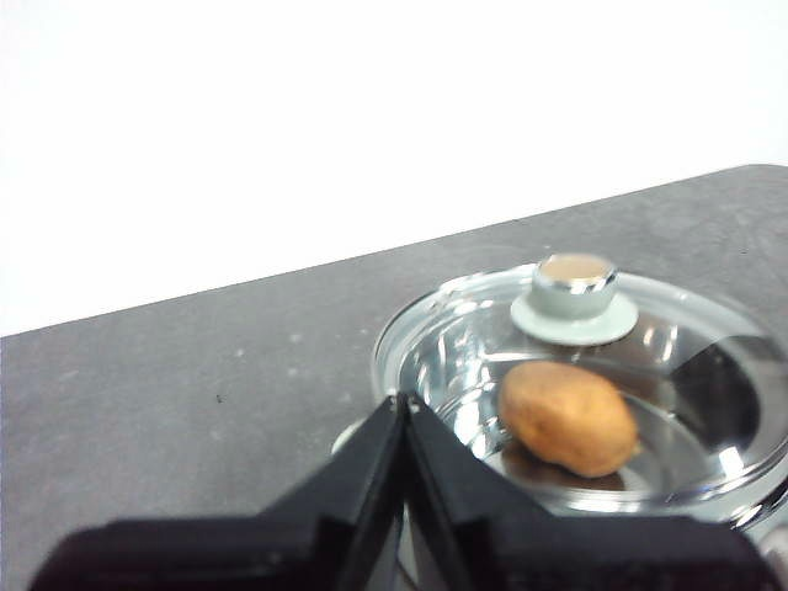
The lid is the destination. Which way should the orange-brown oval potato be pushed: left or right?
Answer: right
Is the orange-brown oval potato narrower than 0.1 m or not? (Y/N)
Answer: Y
